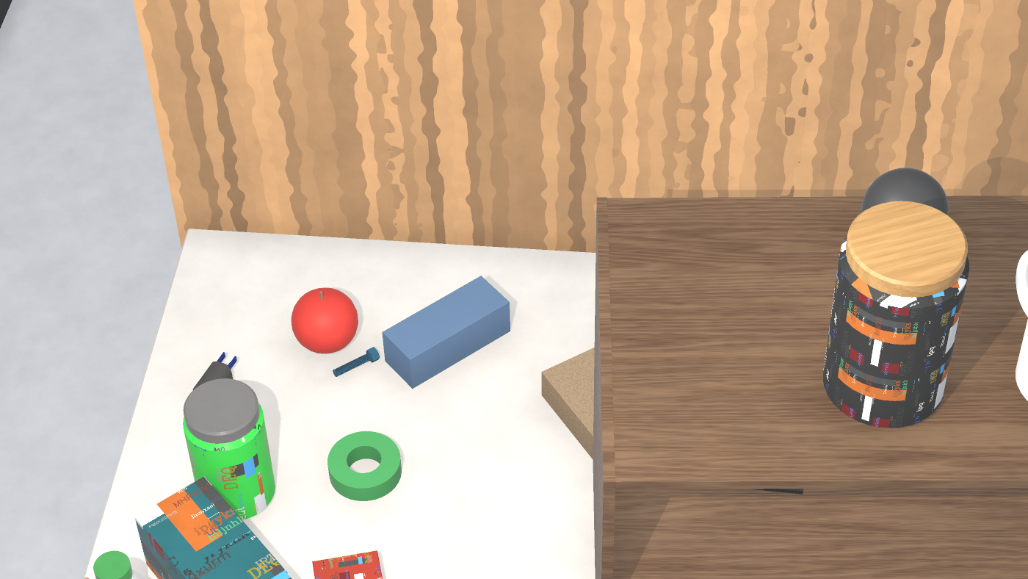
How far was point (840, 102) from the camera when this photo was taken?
1.903m

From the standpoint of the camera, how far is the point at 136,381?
2826 millimetres

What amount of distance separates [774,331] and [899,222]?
0.566 feet

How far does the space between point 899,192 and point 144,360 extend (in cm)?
154.1

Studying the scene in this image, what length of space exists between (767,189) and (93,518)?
1.114 m

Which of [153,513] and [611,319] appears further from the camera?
[153,513]

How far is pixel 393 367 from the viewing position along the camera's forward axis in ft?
6.476

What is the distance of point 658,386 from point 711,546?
0.174 meters

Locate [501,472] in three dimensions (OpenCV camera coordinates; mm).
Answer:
(-12, 169, 1888)

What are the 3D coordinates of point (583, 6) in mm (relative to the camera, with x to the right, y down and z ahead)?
(63, -256, 1852)

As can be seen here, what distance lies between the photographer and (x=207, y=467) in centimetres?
179.7

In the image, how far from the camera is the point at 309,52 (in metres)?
1.925

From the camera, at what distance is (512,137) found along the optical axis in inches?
77.82

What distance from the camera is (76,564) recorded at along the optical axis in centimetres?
261.4

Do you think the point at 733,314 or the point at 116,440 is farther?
the point at 116,440

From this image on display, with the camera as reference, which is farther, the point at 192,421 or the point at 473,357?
the point at 473,357

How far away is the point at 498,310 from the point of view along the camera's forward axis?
1.975m
